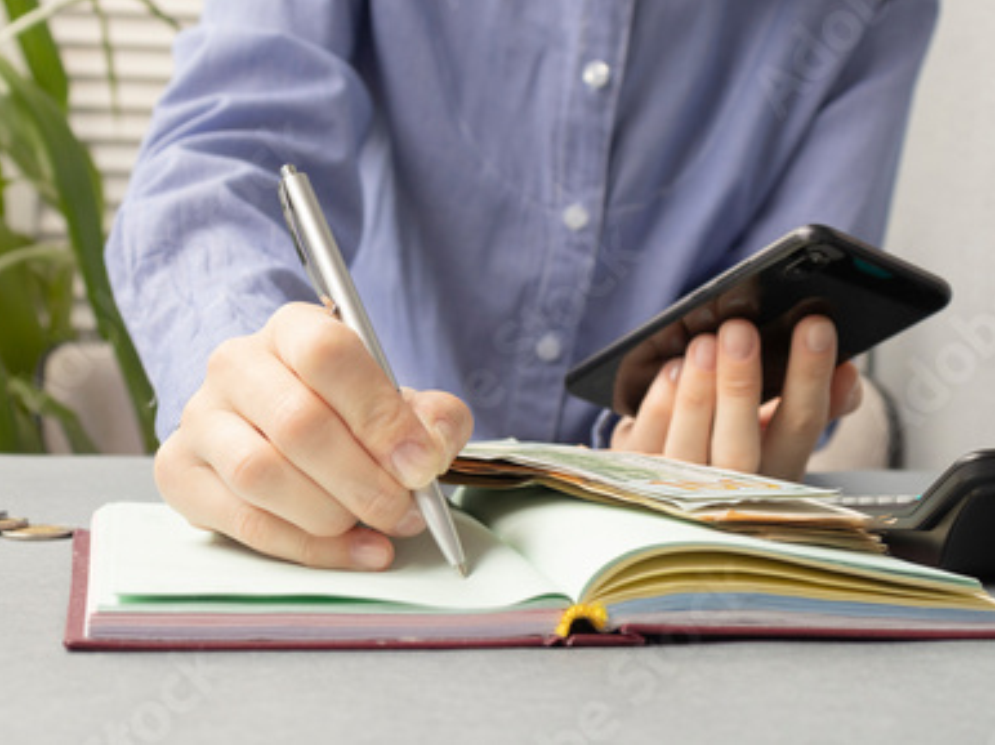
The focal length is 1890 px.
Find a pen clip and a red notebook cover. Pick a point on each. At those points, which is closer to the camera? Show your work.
Pen clip: at (305, 251), depth: about 59.8 cm
Red notebook cover: at (576, 638), depth: about 50.2 cm
Depths: 50.2 < 59.8
Closer to the camera: red notebook cover
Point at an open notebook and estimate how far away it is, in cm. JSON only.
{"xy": [501, 591], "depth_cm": 52.0}
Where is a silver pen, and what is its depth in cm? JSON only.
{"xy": [359, 320], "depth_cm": 58.0}
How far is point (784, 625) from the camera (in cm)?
51.8
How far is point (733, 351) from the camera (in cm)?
76.0
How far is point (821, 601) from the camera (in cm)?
52.0
